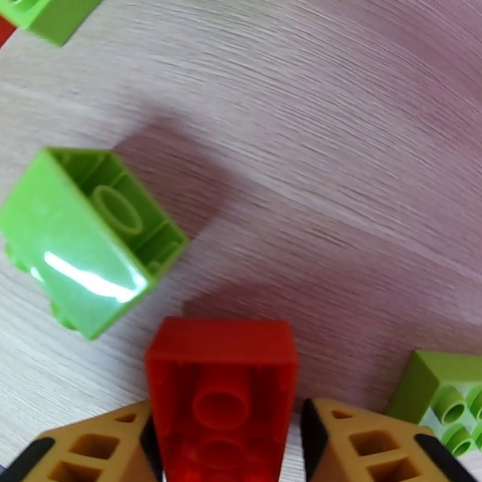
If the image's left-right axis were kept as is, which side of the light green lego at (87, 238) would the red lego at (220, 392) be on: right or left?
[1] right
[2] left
1

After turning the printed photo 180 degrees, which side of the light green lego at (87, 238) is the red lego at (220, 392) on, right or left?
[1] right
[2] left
2

